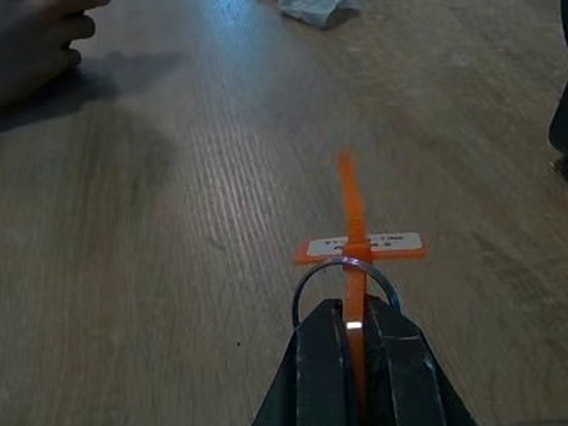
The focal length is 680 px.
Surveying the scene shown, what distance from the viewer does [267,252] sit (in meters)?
0.328

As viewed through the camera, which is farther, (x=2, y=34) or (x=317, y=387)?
(x=2, y=34)

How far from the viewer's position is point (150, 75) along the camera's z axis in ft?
1.678

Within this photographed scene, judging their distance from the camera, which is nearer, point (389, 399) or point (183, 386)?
point (389, 399)

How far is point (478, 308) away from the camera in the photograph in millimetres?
283

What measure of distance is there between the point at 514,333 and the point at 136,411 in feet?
0.495

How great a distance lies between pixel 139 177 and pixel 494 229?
0.653ft

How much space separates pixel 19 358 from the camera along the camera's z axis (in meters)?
0.286

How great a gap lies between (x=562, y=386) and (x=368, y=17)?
391 mm

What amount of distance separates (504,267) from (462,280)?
0.070ft

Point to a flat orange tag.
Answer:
(353, 236)

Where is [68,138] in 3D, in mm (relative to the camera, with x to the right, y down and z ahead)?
(-138, -48, 445)

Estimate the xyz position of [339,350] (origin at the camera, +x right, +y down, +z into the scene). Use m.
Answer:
(0.007, 0.018, 0.089)

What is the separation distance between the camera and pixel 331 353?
88 millimetres

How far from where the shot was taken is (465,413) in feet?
0.257

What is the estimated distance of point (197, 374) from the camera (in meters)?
0.269

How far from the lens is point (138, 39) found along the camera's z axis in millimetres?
576
